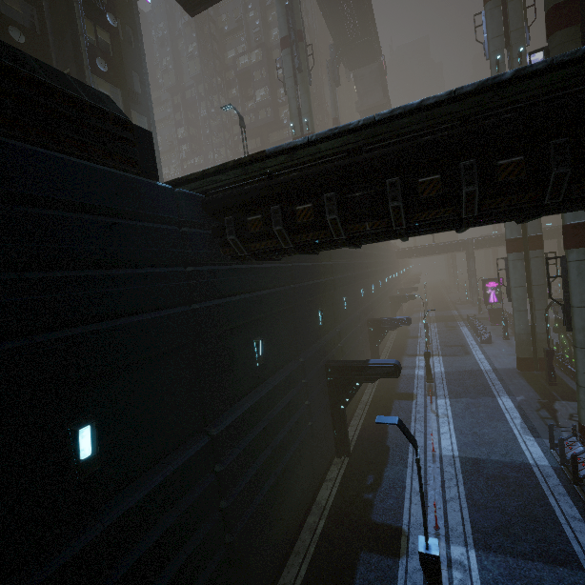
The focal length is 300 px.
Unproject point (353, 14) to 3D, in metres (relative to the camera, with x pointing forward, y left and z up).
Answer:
(37.70, -7.63, 34.50)

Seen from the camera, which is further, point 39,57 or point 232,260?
point 39,57

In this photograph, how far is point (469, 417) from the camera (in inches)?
698

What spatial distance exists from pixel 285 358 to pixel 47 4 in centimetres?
2097

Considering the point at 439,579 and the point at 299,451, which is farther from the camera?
the point at 299,451

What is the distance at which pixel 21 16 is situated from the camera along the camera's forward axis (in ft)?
48.5

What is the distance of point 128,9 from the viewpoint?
67.2 ft

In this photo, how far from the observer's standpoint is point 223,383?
8361 mm

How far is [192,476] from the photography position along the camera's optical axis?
22.2ft

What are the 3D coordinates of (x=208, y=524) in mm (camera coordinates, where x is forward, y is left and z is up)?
(7144, 1967, -5410)

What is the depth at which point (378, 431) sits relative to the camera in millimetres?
17604

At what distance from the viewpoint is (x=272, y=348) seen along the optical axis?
11.0 m

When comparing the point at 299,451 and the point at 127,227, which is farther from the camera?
the point at 299,451

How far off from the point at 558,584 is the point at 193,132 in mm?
67516

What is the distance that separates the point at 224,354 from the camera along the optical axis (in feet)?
27.9

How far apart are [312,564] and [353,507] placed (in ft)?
9.29

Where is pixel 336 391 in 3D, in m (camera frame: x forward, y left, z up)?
(15.21, -2.21, -4.92)

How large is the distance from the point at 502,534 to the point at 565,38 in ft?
62.9

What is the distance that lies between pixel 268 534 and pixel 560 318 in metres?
28.3

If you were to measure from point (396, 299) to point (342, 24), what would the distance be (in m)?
36.9

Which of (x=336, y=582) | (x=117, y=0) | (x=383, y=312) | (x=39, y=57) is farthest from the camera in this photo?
(x=383, y=312)

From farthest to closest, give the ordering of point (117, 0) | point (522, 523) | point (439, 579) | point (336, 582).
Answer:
point (117, 0), point (522, 523), point (336, 582), point (439, 579)

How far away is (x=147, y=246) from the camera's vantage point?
6.24 meters
